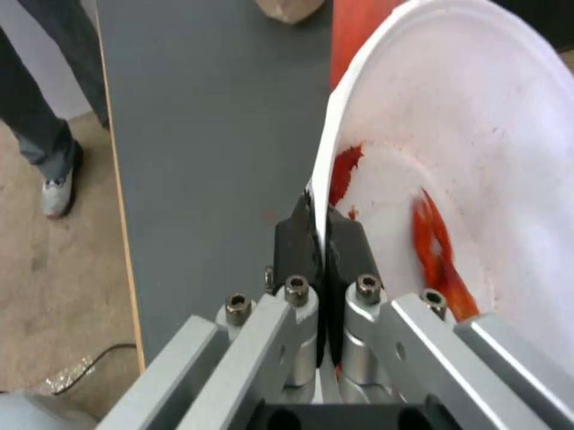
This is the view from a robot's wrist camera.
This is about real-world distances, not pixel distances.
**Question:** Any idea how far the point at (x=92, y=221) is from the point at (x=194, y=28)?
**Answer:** My estimate is 97.4 cm.

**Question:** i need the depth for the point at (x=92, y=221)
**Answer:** It's about 110.5 cm away.

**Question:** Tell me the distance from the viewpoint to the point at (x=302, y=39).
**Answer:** Approximately 38.2 cm.

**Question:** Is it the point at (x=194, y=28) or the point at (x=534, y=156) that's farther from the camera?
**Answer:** That's the point at (x=194, y=28).

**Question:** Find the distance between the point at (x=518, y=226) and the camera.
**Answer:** I'd say 19.2 cm.

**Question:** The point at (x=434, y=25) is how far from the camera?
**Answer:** That's 15.5 cm.

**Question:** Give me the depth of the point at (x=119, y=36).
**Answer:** Close to 37.7 cm.

